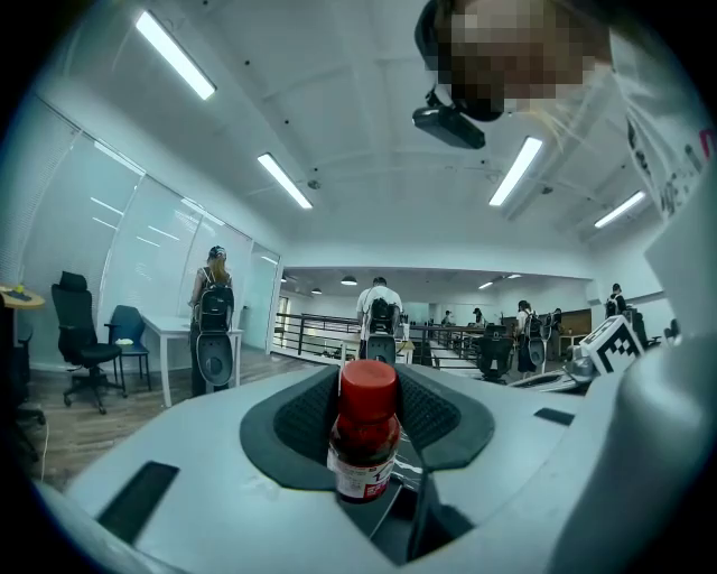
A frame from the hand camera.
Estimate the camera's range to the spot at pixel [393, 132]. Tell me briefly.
About 204 cm from the camera.

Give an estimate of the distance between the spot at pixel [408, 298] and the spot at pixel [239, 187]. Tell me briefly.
The distance is about 493 cm.

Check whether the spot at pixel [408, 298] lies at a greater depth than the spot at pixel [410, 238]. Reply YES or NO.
YES.

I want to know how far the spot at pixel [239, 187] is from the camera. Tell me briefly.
Maybe 241 cm.

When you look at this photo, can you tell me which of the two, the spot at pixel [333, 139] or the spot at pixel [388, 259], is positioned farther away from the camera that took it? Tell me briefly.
Probably the spot at pixel [388, 259].

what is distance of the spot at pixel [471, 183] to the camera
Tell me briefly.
263 cm from the camera.

